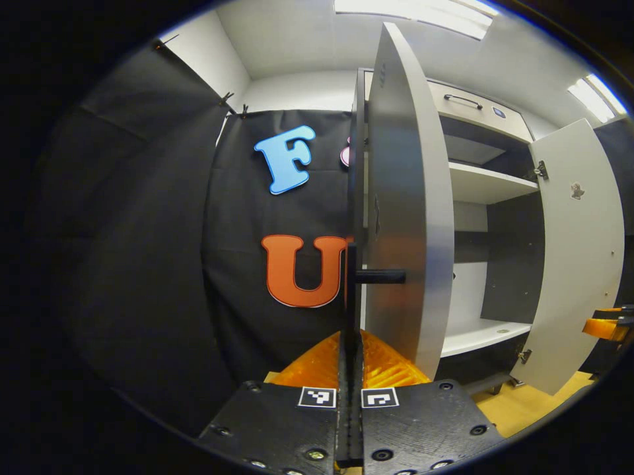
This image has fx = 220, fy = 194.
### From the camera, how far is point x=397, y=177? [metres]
Maybe 0.163 metres.

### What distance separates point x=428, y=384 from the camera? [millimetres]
About 57 millimetres.

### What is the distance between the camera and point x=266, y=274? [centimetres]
That's 72.7 centimetres.

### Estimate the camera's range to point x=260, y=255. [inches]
I'd estimate 28.8 inches.

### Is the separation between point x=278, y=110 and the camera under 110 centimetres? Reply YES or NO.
YES

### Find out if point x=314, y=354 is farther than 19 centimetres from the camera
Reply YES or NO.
NO

